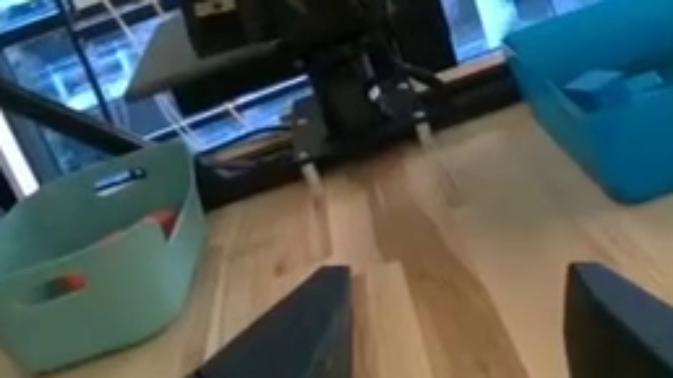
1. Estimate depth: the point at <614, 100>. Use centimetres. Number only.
54.6
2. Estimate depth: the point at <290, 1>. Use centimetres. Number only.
55.6
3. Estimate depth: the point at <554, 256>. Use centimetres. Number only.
48.6
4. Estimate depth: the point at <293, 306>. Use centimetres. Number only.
9.4
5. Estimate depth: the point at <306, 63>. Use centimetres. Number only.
73.6
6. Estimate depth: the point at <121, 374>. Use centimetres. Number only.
53.9
